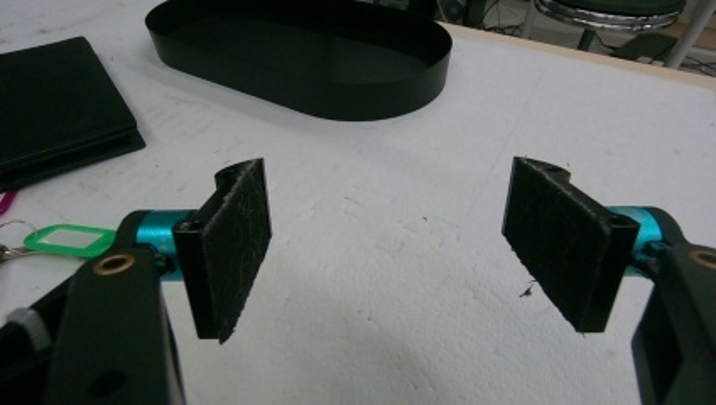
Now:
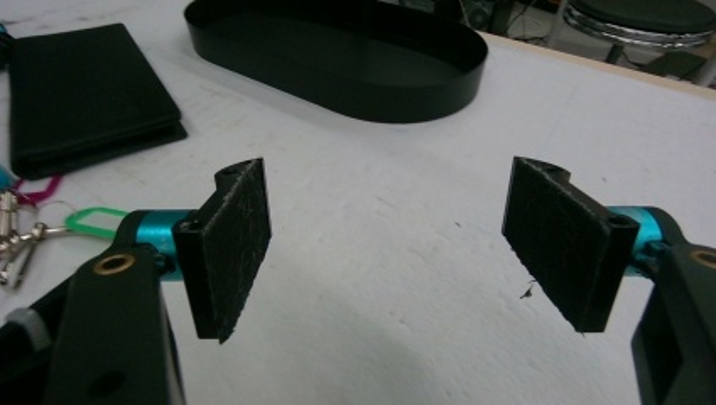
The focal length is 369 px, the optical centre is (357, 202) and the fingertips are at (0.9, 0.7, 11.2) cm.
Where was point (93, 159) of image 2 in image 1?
[46, 173]
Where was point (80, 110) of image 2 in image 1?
[34, 125]
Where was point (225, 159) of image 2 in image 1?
[191, 167]
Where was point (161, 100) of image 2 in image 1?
[116, 109]
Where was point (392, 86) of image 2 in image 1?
[356, 84]
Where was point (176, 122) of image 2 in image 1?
[133, 131]
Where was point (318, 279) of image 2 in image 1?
[286, 281]
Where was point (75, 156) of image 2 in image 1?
[26, 171]
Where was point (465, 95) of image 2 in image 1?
[432, 89]
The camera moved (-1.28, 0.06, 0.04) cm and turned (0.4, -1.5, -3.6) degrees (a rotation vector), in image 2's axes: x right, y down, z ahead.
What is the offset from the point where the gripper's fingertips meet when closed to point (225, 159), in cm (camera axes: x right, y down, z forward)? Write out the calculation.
In image 1: (191, 167)
Lens distortion: small
With the camera's turn undone = (191, 167) rotated by (-0.4, 1.5, 3.6) degrees = (205, 160)
Shift in x = 205 - 225 = -20 px
Pixels from centre = 205 - 357 = -152 px
Depth = (focal length · move right - pixels from centre · move ahead) / shift = (369 · (-1.28) - (-152) · 0.04) / (-20) = (-472.32 - (-6.08)) / (-20) = -466.24 / (-20) = 23.3 cm
Right of the camera = (x - centre x) · depth / focal length = (225 - 357) · 23.3 / 369 = -8.3 cm
Down from the camera = (y - centre y) · depth / focal length = (159 - 202) · 23.3 / 369 = -2.7 cm
Offset = (right, down, depth) - fingertips = (-8.3, -2.7, 23.3) - (0.9, 0.7, 11.2) = (-9.2, -3.4, 12.1) cm
If I closed now, would that point be between the fingertips? no
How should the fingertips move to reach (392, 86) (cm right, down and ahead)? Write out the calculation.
In image 1: (356, 84)
Lens distortion: small
With the camera's turn undone = (356, 84) rotated by (-0.4, 1.5, 3.6) degrees = (373, 87)
Shift in x = 373 - 392 = -19 px
Pixels from centre = 373 - 357 = 16 px
Depth = (focal length · move right - pixels from centre · move ahead) / shift = (369 · (-1.28) - 16 · 0.04) / (-19) = (-472.32 - 0.64) / (-19) = -472.96 / (-19) = 24.9 cm
Right of the camera = (x - centre x) · depth / focal length = (392 - 357) · 24.9 / 369 = 2.4 cm
Down from the camera = (y - centre y) · depth / focal length = (86 - 202) · 24.9 / 369 = -7.8 cm
Offset = (right, down, depth) - fingertips = (2.4, -7.8, 24.9) - (0.9, 0.7, 11.2) = (1.5, -8.5, 13.7) cm
If I closed now, would that point be between the fingertips? no
